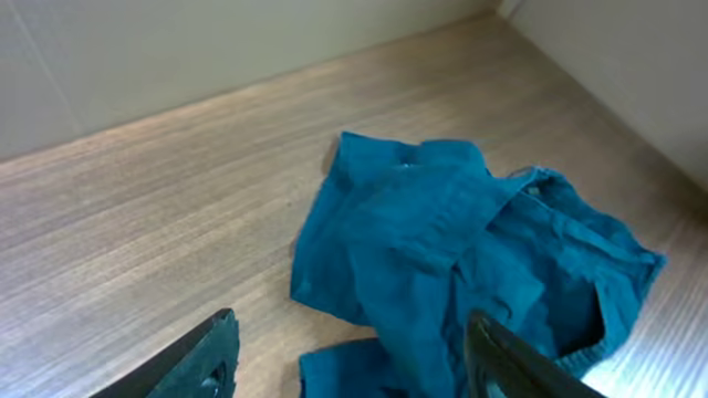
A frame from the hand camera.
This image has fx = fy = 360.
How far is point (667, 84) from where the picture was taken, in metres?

Roughly 0.588 metres.

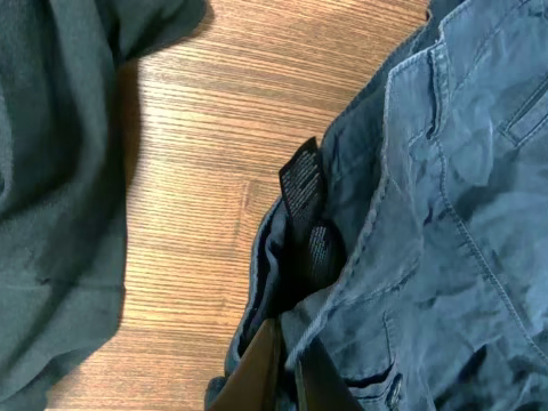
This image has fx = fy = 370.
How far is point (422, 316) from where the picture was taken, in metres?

Roughly 0.249 metres.

